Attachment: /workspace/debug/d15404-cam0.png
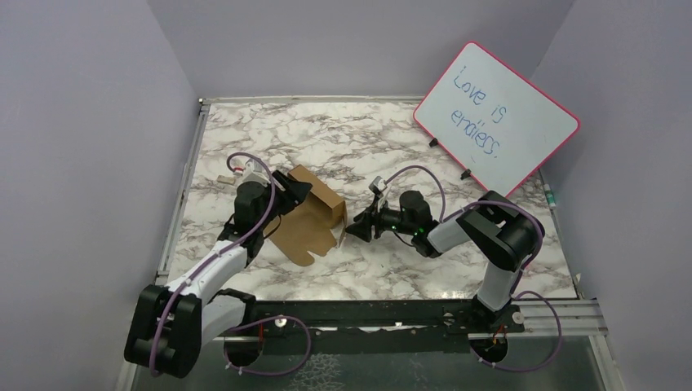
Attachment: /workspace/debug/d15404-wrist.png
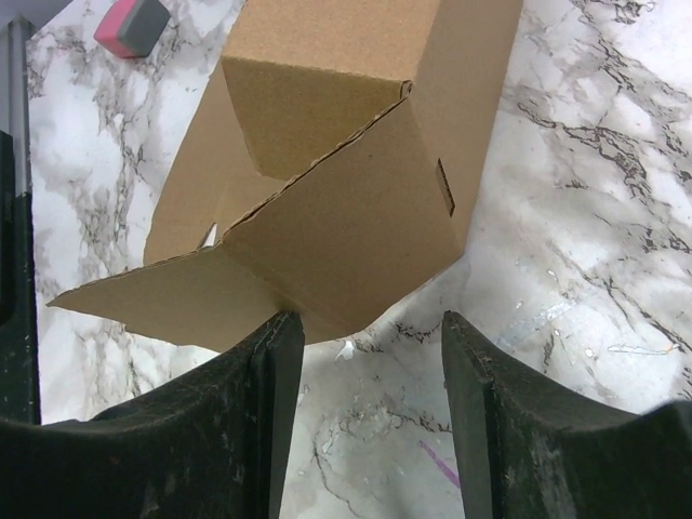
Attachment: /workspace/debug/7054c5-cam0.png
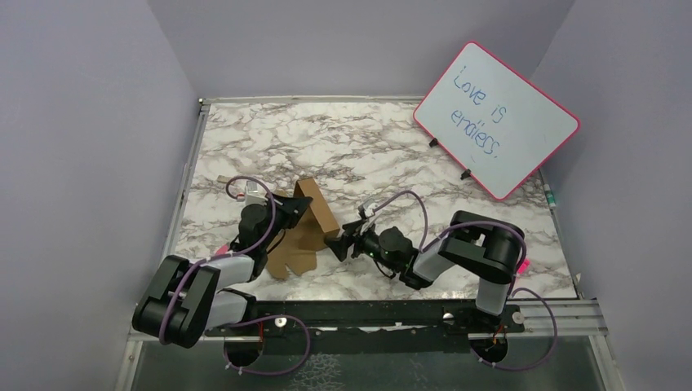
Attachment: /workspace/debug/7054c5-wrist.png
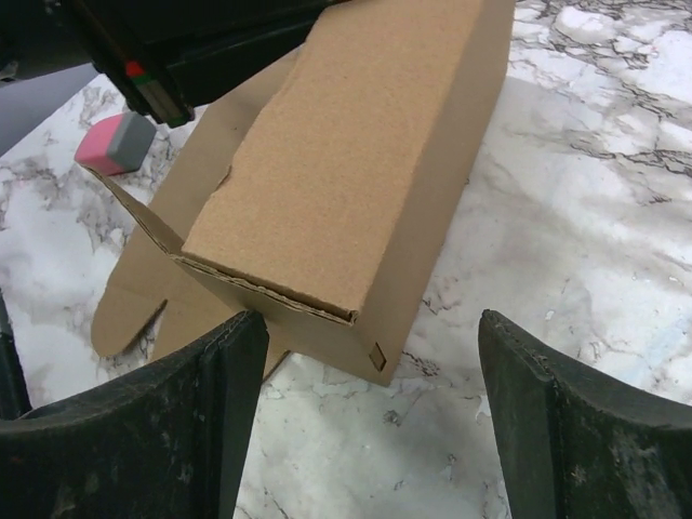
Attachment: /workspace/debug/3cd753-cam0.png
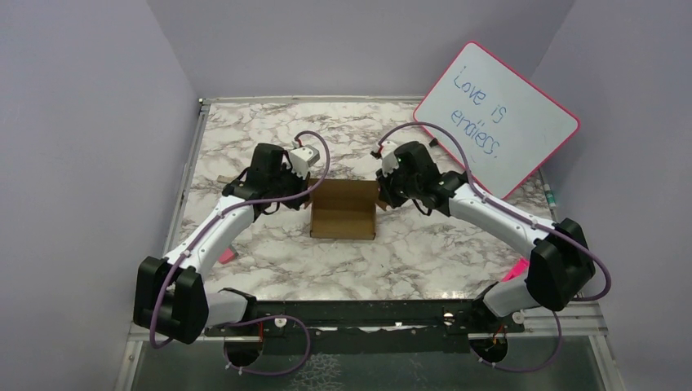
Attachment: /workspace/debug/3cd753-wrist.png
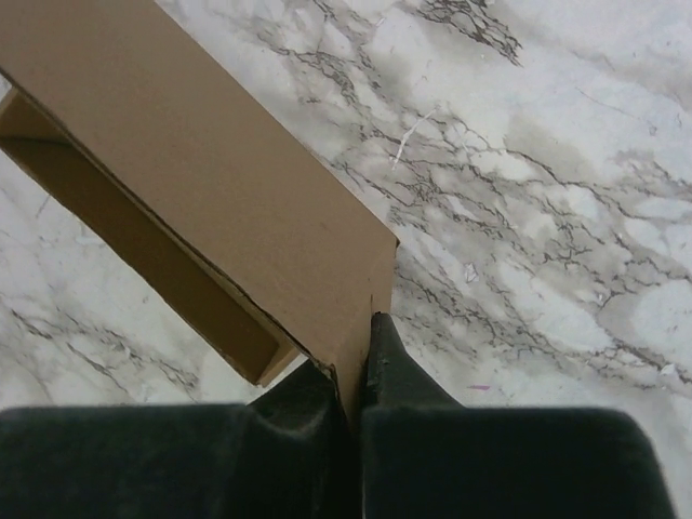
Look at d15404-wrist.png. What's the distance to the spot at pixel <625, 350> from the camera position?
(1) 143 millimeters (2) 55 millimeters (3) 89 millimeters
1

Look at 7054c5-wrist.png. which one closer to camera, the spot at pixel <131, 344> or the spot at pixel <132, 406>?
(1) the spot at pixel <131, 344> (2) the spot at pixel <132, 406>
2

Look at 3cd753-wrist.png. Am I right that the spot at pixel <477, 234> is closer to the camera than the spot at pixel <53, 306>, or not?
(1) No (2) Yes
2

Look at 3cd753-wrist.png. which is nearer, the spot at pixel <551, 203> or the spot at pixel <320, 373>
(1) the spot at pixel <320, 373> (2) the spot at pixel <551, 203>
1

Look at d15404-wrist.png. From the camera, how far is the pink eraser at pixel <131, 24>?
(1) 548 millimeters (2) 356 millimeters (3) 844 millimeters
2

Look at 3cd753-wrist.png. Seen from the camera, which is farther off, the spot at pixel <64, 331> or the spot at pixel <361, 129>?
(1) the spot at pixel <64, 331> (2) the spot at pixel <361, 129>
1

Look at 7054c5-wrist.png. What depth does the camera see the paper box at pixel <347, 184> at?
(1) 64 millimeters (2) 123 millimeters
2

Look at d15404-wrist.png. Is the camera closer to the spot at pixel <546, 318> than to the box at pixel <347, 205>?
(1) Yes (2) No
2

